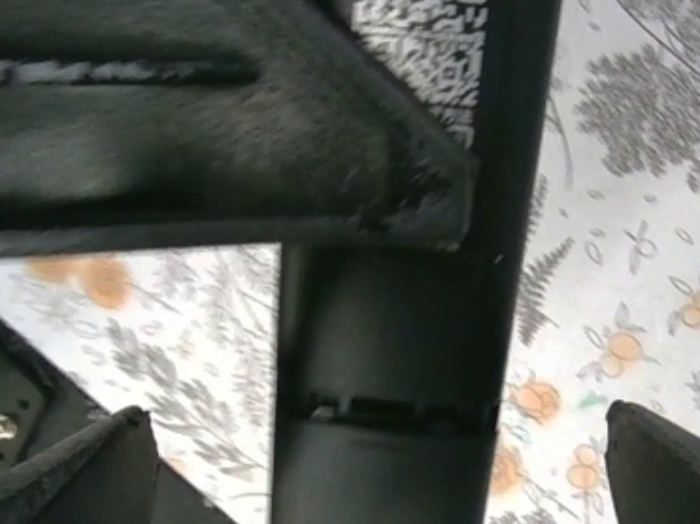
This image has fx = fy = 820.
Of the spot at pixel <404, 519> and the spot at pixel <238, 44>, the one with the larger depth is the spot at pixel <404, 519>.
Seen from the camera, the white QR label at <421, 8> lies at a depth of 4.5 inches.
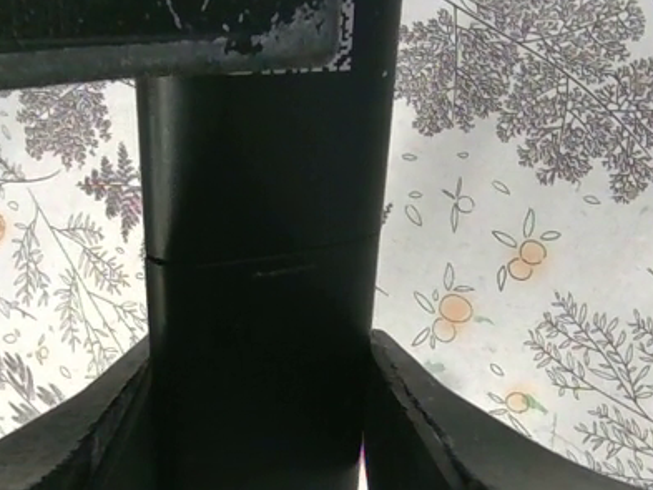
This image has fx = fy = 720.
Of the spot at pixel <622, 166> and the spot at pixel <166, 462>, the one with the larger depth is the spot at pixel <622, 166>.
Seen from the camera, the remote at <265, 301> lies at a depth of 4.4 inches.
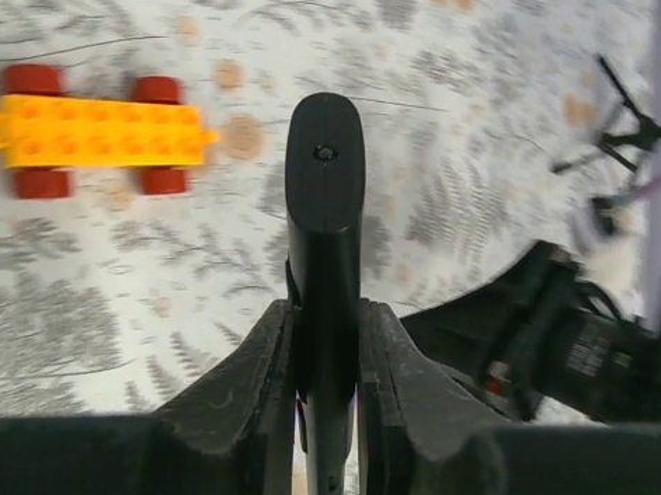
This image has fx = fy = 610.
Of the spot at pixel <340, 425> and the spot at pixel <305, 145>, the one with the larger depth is the spot at pixel <340, 425>.
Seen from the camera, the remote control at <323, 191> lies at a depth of 4.2 inches.
